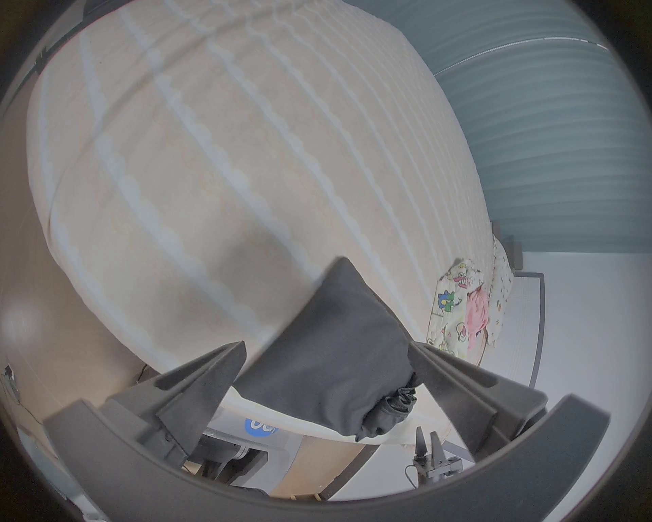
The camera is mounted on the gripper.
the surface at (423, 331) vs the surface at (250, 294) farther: the surface at (423, 331)
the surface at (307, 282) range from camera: 17.5 cm
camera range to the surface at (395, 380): 22.9 cm
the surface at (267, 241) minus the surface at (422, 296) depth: -16.6 cm
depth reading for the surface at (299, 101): 16.3 cm
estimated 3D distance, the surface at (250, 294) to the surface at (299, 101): 22.1 cm
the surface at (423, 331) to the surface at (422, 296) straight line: 8.2 cm
